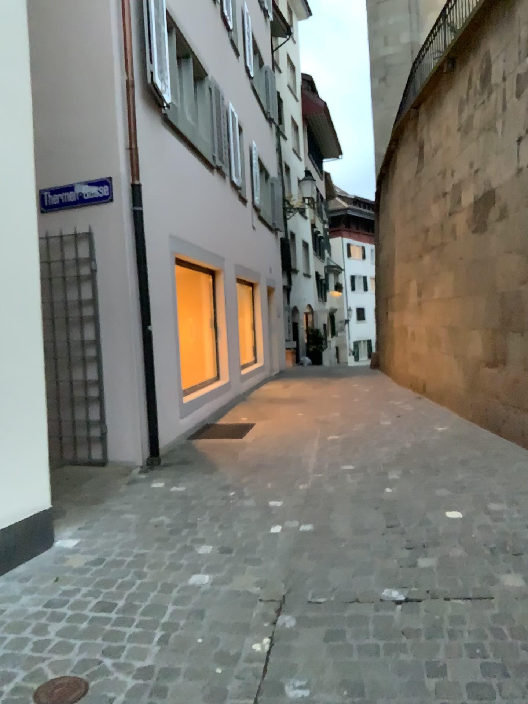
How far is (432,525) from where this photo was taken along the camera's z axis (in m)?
3.45

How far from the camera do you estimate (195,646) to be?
2373 mm

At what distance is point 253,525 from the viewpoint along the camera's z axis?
3662 mm

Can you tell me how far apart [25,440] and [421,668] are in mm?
2240

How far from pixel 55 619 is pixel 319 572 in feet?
4.12

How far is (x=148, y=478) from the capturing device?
477 centimetres

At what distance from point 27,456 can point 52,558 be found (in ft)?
1.83

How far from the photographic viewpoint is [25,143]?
3227 millimetres

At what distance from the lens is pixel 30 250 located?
3207 mm

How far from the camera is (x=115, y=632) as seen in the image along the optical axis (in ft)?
8.07

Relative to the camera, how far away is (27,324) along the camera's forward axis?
3.20 meters

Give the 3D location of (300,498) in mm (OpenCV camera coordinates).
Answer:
(260, 1082, 4156)

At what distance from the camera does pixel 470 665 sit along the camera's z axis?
7.02 feet

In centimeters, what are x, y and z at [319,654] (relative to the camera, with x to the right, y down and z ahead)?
(22, 120, 227)

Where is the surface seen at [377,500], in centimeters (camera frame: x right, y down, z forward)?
(77, 105, 396)

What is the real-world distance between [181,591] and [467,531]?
5.34 feet

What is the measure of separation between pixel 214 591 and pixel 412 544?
3.67 feet
